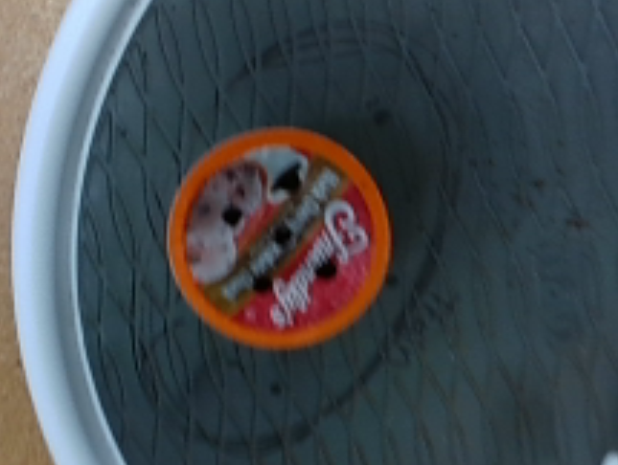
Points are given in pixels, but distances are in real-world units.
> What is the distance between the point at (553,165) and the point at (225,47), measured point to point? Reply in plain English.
The point at (225,47) lies at a distance from the point at (553,165) of about 9.3 cm.
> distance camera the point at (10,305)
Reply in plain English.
The depth of the point at (10,305) is 43.6 cm.
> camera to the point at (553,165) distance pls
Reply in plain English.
The camera sees the point at (553,165) at a depth of 24.1 cm.
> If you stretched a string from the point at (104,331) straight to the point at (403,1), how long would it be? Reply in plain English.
Between the point at (104,331) and the point at (403,1), the distance is 12.3 cm.
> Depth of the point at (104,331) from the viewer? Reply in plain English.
From the viewpoint of this photo, the point at (104,331) is 25.1 cm away.
